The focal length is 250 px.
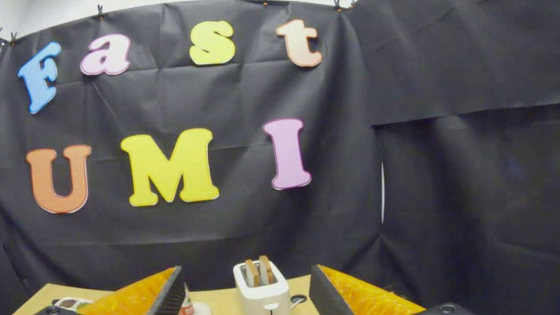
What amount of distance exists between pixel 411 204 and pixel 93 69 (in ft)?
4.629

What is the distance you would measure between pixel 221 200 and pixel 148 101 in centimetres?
51.4

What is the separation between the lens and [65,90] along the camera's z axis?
71.9 cm

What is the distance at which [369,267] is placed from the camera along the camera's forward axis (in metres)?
1.020

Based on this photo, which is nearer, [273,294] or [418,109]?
[273,294]

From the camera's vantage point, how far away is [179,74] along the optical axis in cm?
87.6

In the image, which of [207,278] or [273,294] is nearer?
[273,294]

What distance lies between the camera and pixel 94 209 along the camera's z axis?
75.0 centimetres

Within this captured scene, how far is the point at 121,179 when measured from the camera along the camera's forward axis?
80.0 centimetres

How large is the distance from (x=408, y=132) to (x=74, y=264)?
4.821 feet

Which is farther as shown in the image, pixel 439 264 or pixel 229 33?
pixel 229 33

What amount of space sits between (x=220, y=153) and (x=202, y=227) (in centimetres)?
32.5

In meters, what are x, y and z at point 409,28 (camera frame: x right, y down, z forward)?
(0.519, -0.560, 0.753)

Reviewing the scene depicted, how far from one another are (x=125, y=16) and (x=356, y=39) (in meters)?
1.071

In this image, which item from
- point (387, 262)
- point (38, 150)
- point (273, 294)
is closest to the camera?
point (273, 294)

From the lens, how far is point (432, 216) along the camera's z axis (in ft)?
2.551

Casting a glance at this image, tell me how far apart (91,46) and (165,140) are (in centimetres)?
61.8

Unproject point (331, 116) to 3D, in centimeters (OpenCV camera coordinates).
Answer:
(21.8, -19.5, 102.7)

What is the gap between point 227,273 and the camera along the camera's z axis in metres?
0.887

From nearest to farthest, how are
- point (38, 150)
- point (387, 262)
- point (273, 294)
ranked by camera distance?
point (273, 294)
point (38, 150)
point (387, 262)

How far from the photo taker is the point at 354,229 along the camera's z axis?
1005 mm

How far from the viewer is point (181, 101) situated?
0.878 metres

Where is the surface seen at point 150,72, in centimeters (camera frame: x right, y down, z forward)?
(-49.1, -38.4, 84.3)
